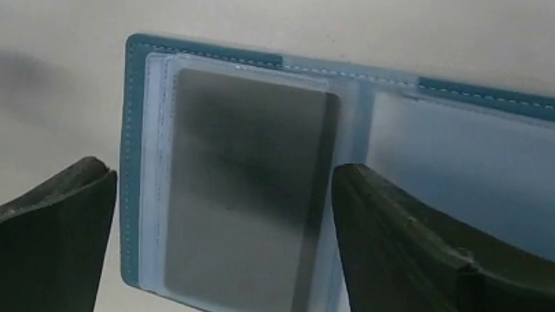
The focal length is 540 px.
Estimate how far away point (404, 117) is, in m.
0.167
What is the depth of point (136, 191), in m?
0.206
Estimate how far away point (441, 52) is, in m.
0.159
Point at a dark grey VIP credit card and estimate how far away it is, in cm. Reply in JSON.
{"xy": [253, 142], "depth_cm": 18.3}
